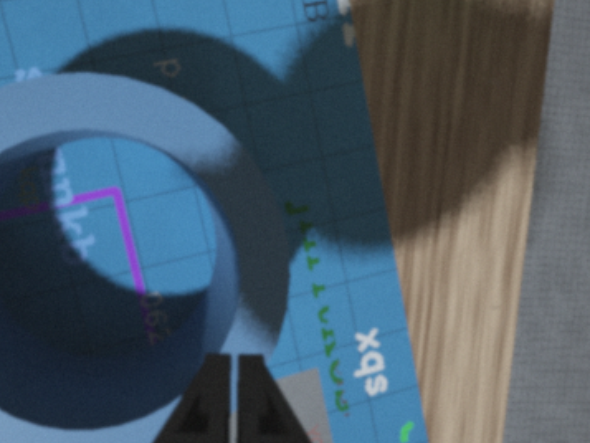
### closer to camera: the point at <176, 119> or the point at <298, 359>? Format: JSON
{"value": "point at <176, 119>"}

### Is the point at <248, 266> further back in the scene than the point at <514, 253>? Format: JSON
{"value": false}

### How far are the point at <265, 238> and the point at <248, 266> from each other in cm? Format: JSON
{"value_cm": 0.9}

### how far the point at <176, 119> from the point at <514, 253>
I need it in cm. Format: JSON
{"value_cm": 15.4}

